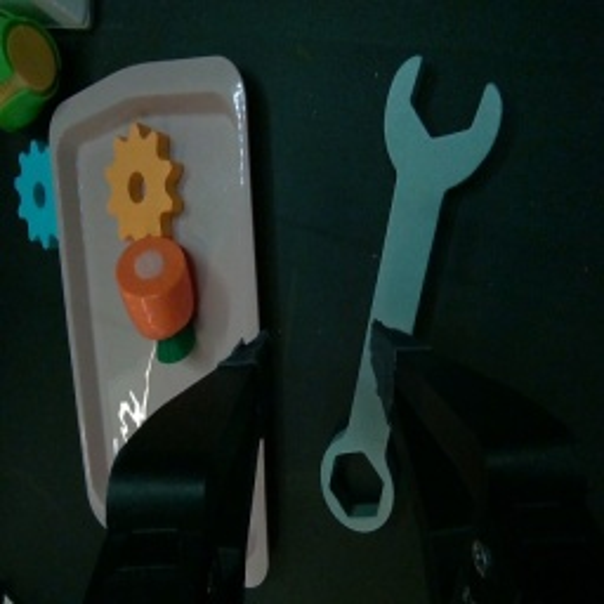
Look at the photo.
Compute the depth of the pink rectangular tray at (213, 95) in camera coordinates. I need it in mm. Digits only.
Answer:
170
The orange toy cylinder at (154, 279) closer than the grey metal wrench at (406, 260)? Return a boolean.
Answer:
False
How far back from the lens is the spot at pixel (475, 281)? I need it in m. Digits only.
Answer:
0.14
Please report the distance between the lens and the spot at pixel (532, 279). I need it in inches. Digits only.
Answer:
5
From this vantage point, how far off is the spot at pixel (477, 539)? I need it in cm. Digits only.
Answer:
7
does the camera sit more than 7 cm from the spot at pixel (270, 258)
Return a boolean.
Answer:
True
